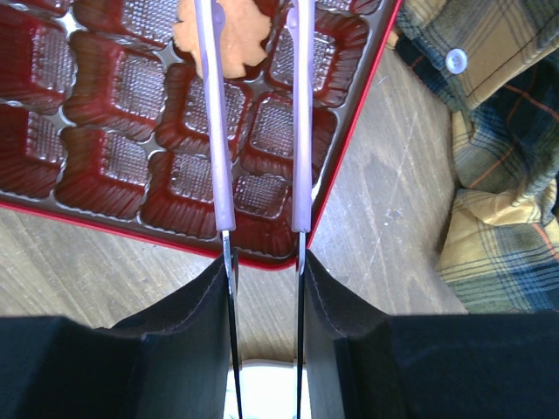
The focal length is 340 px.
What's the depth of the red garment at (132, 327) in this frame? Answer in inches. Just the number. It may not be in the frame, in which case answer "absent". absent
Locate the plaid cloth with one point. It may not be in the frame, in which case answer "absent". (498, 157)
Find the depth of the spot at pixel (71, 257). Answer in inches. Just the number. 9.3
